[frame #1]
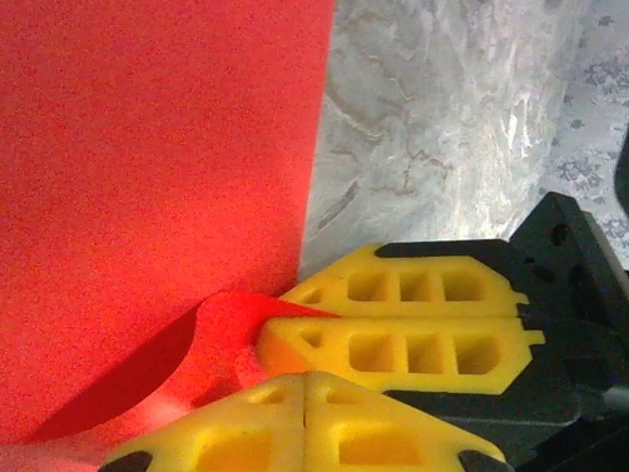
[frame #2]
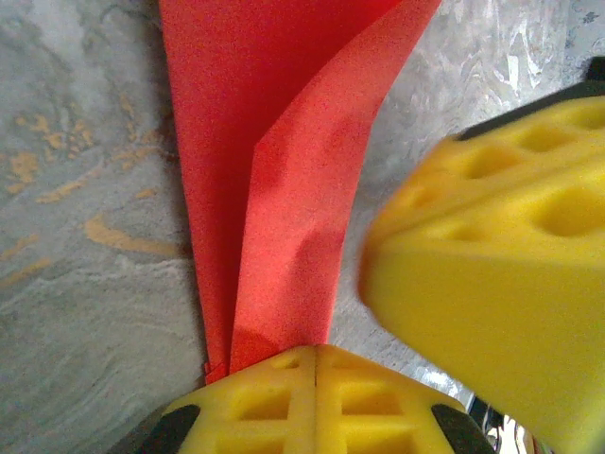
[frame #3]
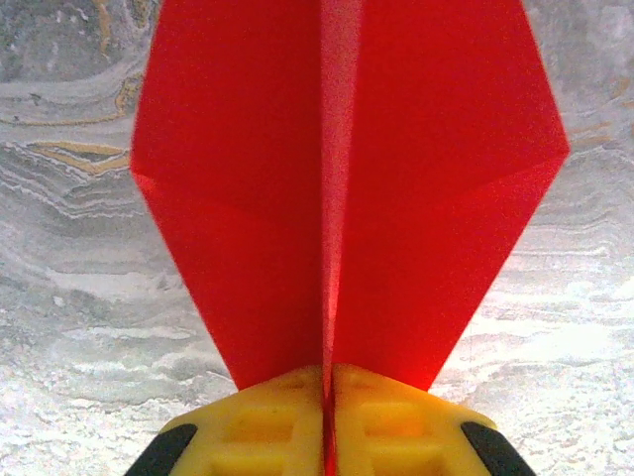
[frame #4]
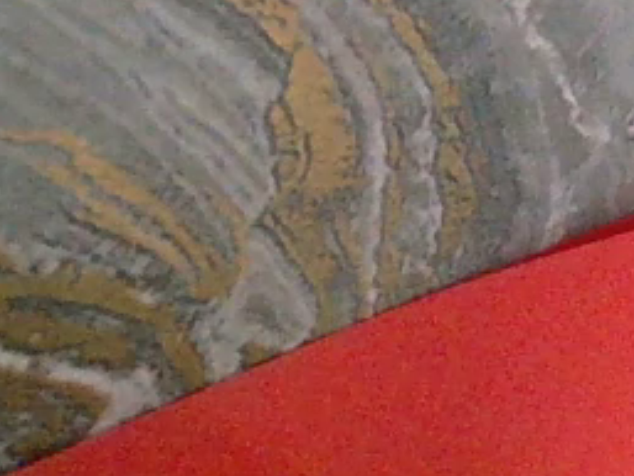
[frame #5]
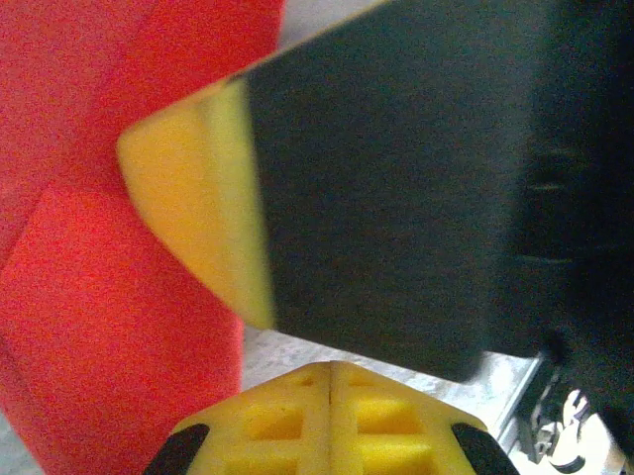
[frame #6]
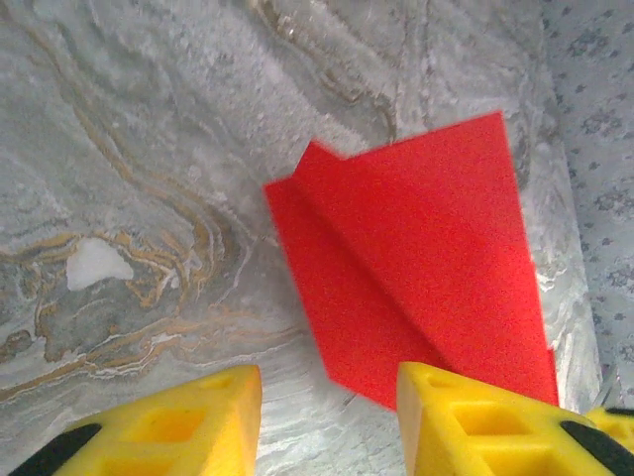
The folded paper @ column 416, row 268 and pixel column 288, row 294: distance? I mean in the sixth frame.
about 71 millimetres
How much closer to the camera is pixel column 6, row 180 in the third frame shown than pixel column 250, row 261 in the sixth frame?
88 millimetres
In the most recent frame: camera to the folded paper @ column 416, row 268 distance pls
about 151 millimetres
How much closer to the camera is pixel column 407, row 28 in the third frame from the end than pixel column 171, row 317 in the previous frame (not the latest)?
21 millimetres
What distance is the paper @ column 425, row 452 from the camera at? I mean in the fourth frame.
about 76 millimetres
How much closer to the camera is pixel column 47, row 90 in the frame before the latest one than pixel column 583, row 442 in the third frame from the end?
21 millimetres
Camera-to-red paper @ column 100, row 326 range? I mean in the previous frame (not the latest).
about 77 millimetres
